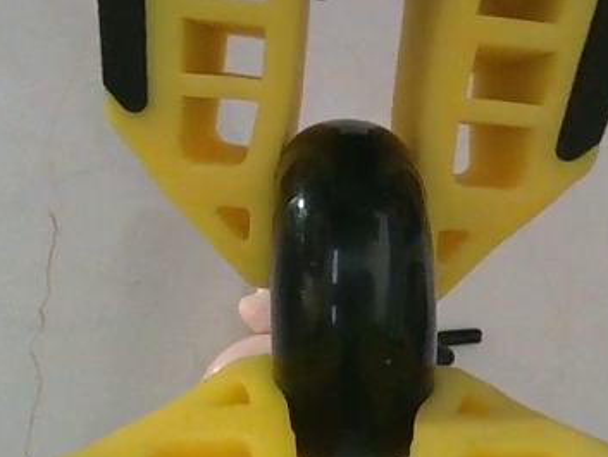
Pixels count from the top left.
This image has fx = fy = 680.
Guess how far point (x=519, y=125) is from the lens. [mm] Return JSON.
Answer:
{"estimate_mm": 88}
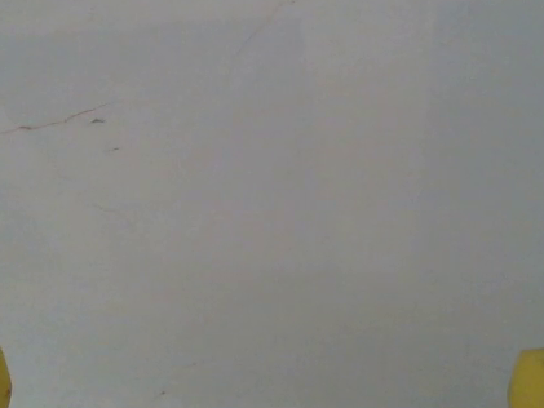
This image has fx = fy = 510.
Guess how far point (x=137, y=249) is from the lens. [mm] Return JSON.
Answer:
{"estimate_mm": 196}
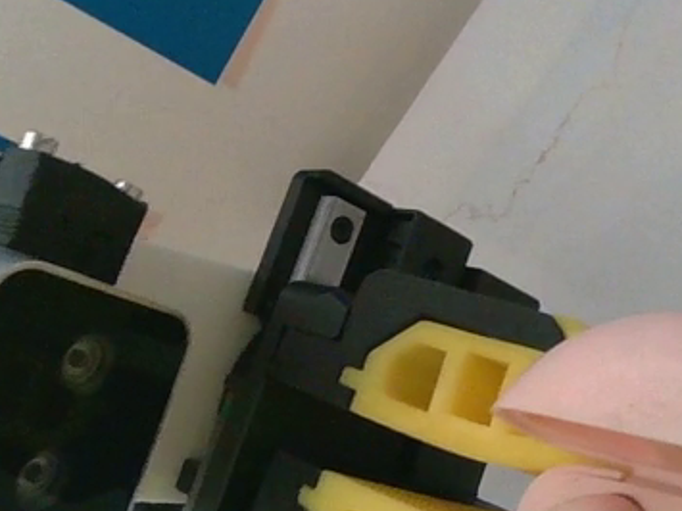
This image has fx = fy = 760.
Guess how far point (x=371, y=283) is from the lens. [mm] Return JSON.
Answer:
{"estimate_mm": 135}
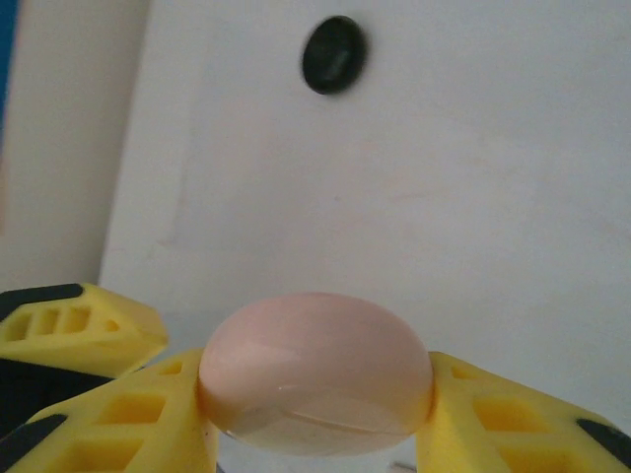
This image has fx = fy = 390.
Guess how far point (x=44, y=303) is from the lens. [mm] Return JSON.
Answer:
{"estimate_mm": 147}
